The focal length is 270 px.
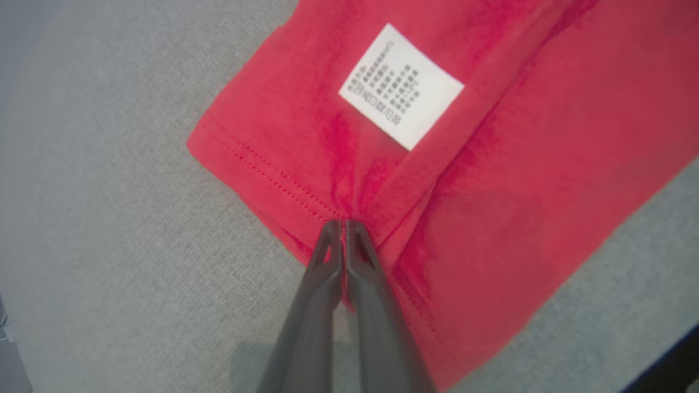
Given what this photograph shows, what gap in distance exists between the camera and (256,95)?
10.5 cm

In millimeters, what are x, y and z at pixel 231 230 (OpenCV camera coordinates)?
(-50, 17, 116)

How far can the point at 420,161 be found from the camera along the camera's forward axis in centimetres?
8.9

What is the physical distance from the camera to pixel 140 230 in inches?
5.21

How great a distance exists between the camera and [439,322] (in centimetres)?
9.3

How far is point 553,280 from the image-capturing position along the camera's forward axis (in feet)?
0.282

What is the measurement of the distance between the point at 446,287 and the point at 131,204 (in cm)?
15.5

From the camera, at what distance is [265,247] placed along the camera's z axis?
11.1 centimetres

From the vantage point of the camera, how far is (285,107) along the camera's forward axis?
0.337 ft

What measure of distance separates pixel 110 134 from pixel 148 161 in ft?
0.127

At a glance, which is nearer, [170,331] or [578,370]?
[578,370]

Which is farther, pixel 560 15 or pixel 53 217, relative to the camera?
pixel 53 217

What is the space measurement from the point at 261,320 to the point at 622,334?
0.131m

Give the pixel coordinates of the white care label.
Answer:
[401, 87]

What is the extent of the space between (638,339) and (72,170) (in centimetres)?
28.4

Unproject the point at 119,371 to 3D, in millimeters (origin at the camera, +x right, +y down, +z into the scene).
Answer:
(-118, 94, 131)

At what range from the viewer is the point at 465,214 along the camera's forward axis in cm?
9.2

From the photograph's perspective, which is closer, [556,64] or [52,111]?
[556,64]
